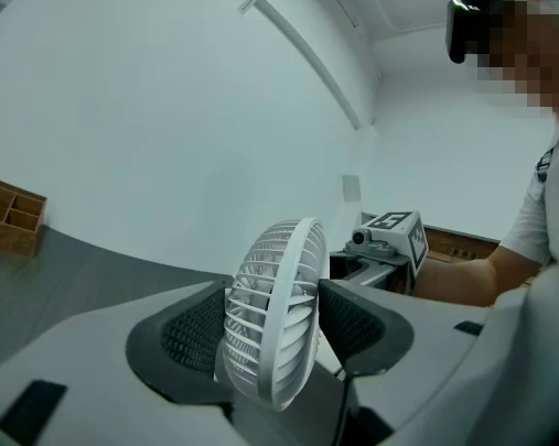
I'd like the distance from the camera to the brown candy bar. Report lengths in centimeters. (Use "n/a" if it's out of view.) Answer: n/a
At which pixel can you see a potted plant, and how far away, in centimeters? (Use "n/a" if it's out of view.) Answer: n/a
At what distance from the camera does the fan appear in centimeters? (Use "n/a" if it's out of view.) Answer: Around 7.6 centimetres
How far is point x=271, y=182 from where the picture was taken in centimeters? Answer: Around 83.7 centimetres
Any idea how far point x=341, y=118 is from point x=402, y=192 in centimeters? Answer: Around 74.0 centimetres
